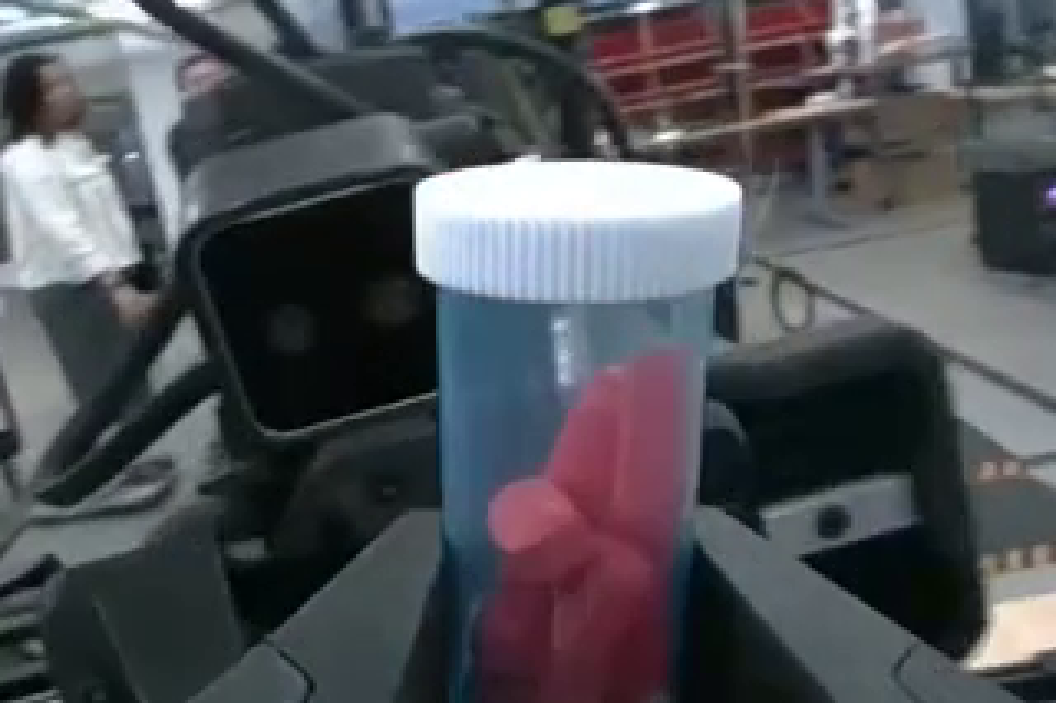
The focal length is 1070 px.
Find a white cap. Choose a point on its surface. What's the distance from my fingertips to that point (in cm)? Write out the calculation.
Where the fingertips would meet: at (554, 560), depth ≈ 10.9 cm
White cap: at (562, 232), depth ≈ 8.0 cm
Forward = object depth - fingertip depth = 8.0 - 10.9 = -2.9 cm
Right of the fingertips ≈ -0.2 cm
Down from the fingertips ≈ -2.9 cm
Total distance = √(forward² + right² + down²) = √((-2.9)² + (-0.2)² + (-2.9)²) = 4.1 cm
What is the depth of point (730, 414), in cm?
17.5
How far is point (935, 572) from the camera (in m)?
0.183
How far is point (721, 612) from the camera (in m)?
0.087
